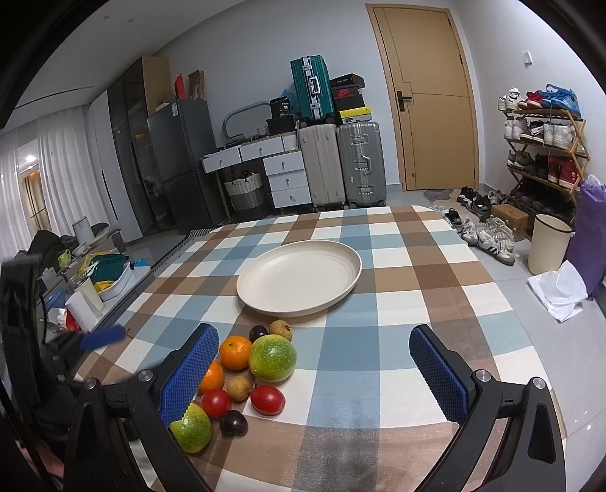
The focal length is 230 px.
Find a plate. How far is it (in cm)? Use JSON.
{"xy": [295, 279], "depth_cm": 41.7}
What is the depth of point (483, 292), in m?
0.296
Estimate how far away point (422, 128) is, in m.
2.087
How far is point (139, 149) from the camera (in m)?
2.157
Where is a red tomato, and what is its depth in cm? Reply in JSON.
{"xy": [268, 400], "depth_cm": 19.8}
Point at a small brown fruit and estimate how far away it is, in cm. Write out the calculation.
Location: (280, 328)
Opposite edges: (270, 325), (292, 332)
Size in pixels = sqrt((292 - 270)**2 + (332 - 325)**2) = 23 px
Actual size ~ 2.9 cm
Distance = focal length * actual size / size in pixels = 230 * 2.9 / 23 = 29.0 cm
